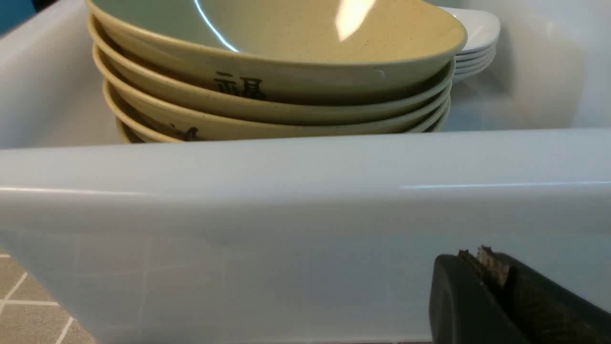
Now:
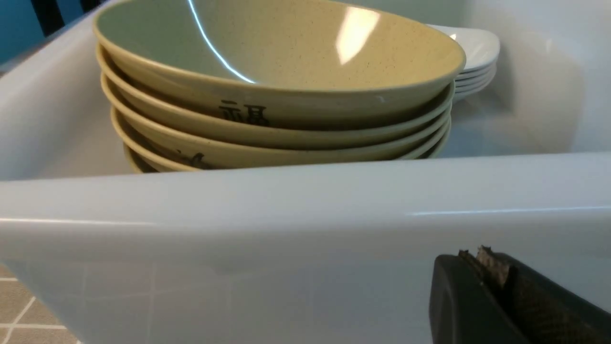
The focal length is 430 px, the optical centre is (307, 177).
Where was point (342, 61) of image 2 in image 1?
[341, 37]
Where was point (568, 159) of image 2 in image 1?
[572, 135]
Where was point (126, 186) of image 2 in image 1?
[118, 155]
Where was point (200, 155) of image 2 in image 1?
[194, 130]
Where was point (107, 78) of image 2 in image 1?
[98, 49]
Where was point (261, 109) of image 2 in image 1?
[258, 82]
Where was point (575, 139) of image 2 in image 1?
[574, 122]
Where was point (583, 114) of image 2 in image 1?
[582, 98]
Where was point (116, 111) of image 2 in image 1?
[108, 83]
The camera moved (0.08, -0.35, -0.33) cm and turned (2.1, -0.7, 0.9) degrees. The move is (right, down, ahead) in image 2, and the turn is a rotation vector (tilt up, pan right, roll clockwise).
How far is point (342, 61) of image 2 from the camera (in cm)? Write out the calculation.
In image 1: (341, 37)
Lens distortion: small
With the camera's turn undone = (341, 37) rotated by (-2.1, 0.7, -0.9) degrees = (344, 54)
Shift in y = 54 - 61 = -7 px, too small to triangulate
Estimated depth ≈ 34.3 cm
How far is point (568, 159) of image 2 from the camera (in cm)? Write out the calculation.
In image 1: (572, 135)
Lens distortion: small
With the camera's turn undone = (572, 135) rotated by (-2.1, 0.7, -0.9) degrees = (578, 146)
Shift in y = 146 - 159 = -13 px
Pixels from centre = 146 - 177 = -31 px
Depth = (focal length · move down - pixels from centre · move ahead) / shift = (430 · (-0.35) - (-31) · (-0.33)) / (-13) = (-150.5 - 10.23) / (-13) = -160.73 / (-13) = 12.4 cm
